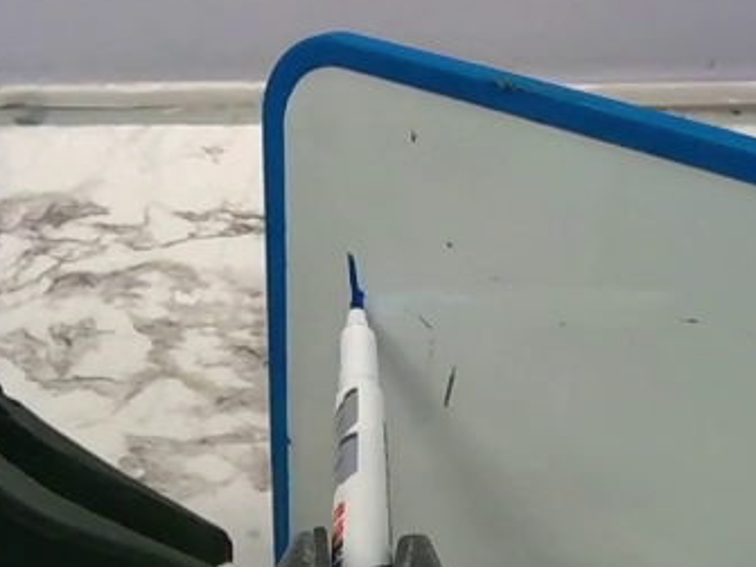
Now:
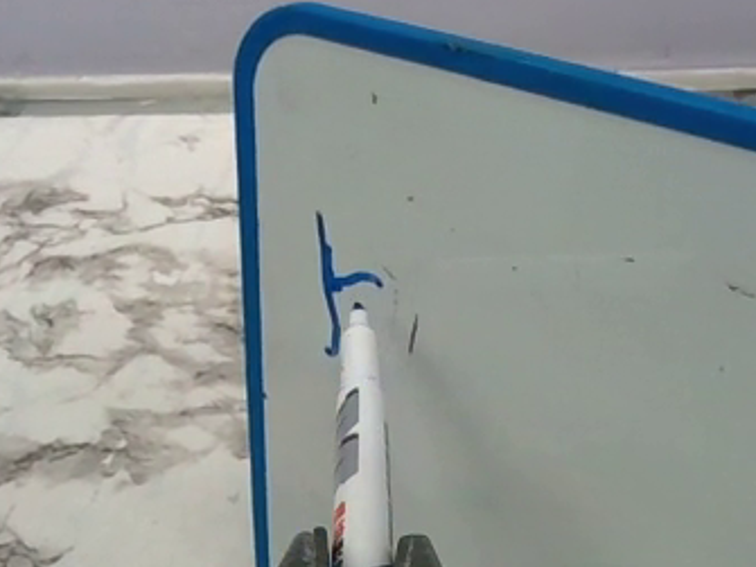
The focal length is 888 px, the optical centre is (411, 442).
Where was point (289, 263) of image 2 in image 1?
[317, 299]
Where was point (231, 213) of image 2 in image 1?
[255, 230]
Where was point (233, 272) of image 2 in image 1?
[256, 292]
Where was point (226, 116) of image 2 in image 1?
[253, 129]
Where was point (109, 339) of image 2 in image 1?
[128, 361]
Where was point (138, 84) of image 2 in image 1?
[163, 93]
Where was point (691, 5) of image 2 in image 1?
[738, 15]
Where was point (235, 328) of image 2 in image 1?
[258, 352]
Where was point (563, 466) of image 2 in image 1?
[611, 539]
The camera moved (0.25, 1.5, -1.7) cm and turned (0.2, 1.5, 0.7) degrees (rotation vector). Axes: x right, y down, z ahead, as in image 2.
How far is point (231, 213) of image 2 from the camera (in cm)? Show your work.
In image 1: (255, 230)
Lens distortion: small
Without the rotation = (255, 230) rotated by (-0.2, -1.5, -0.7) degrees = (228, 234)
Disparity in y = 234 - 213 = 21 px
Pixels from centre = 234 - 442 = -208 px
Depth = (focal length * move down - pixels from centre * move ahead) / disparity = (888 * 1.5 - (-208) * (-1.7)) / 21 = (1332 - 353.6) / 21 = 978.4 / 21 = 46.6 cm
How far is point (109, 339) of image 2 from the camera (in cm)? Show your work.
In image 1: (128, 361)
Lens distortion: small
Without the rotation = (128, 361) rotated by (-0.2, -1.5, -0.7) degrees = (101, 367)
Disparity in y = 367 - 339 = 28 px
Pixels from centre = 367 - 442 = -75 px
Depth = (focal length * move down - pixels from centre * move ahead) / disparity = (888 * 1.5 - (-75) * (-1.7)) / 28 = (1332 - 127.5) / 28 = 1204.5 / 28 = 43.0 cm
